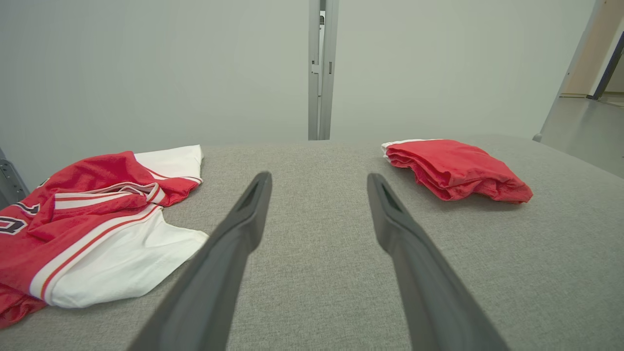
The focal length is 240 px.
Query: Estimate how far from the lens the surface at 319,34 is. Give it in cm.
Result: 70.3cm from the camera.
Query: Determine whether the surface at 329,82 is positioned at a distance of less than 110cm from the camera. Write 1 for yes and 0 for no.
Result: 1
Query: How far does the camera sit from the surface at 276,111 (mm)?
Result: Estimated at 791mm.
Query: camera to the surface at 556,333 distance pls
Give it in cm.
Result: That's 19.5cm.
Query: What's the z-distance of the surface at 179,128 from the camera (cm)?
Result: I'd estimate 76.8cm.
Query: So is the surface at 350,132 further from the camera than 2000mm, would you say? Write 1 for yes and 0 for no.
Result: 0
